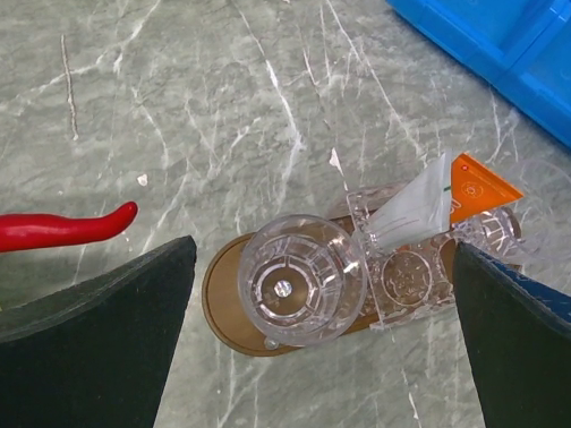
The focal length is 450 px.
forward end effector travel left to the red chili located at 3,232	5.5 cm
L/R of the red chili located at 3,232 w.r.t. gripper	left
